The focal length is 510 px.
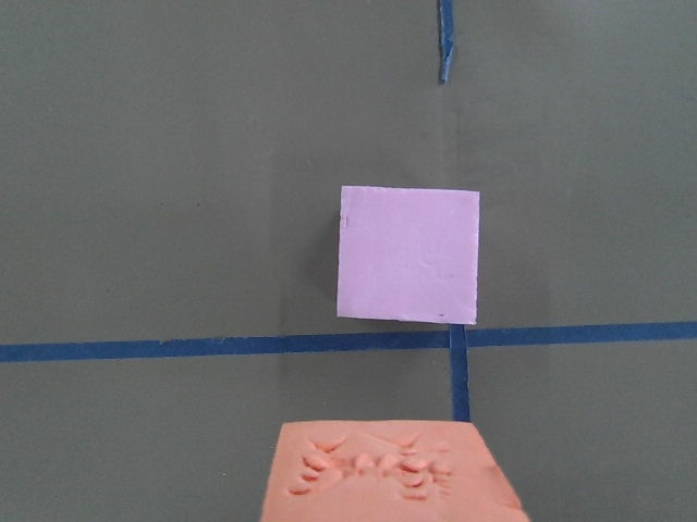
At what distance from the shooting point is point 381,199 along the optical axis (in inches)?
8.99

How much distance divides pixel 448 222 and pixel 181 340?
163 millimetres

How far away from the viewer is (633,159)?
287 mm

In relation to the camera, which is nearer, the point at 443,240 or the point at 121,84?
the point at 443,240

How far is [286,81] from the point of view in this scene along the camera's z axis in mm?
290

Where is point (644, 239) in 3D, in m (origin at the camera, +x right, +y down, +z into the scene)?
(0.167, -0.013, 0.285)

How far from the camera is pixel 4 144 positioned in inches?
11.39

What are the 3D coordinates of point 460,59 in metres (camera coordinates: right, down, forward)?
(0.064, -0.117, 0.290)

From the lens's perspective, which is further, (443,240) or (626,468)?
(626,468)

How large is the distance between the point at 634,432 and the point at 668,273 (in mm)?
91

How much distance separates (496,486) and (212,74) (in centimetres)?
25.9

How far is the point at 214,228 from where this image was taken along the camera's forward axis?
287 mm

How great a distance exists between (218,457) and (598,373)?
218 mm

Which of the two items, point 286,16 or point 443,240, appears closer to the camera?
point 443,240

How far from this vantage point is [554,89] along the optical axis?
28.9 centimetres

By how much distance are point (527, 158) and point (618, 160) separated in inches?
2.02

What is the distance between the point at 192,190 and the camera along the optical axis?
0.29 metres

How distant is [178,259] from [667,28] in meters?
0.31

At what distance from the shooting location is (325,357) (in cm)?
28.4

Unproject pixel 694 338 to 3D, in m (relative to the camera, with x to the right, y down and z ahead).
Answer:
(0.195, 0.043, 0.283)

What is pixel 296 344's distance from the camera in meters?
0.28
